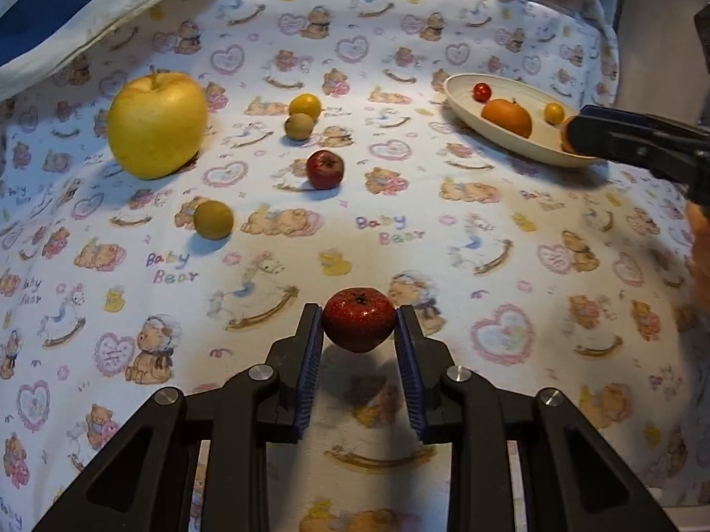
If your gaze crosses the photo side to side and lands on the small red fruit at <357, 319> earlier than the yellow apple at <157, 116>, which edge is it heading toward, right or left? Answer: left
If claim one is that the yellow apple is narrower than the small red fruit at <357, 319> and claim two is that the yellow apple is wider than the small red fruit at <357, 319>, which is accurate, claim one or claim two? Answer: claim two
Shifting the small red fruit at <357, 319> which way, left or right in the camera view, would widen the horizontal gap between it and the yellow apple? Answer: right
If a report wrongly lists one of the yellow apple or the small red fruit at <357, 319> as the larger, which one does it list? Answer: the small red fruit
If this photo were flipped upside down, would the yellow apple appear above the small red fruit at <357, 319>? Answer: no
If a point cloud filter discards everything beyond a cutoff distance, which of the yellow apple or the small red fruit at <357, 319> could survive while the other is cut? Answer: the small red fruit
